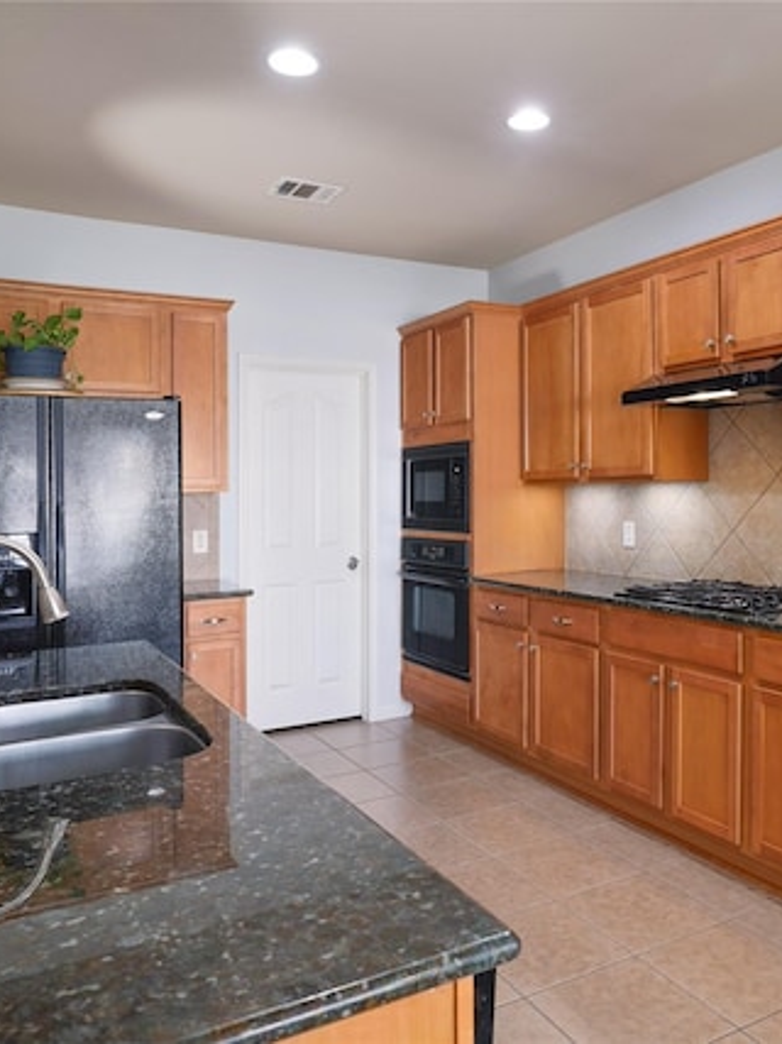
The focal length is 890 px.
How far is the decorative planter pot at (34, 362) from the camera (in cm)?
372.3
